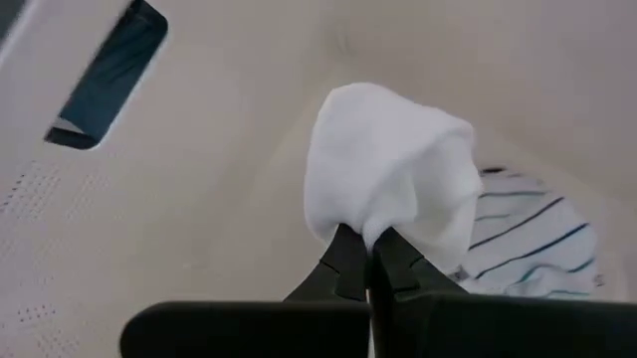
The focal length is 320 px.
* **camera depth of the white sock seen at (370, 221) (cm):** 9
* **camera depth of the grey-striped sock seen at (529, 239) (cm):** 26
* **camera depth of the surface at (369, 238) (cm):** 9
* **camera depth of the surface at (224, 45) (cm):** 20
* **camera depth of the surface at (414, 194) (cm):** 10
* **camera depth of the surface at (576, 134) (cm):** 26
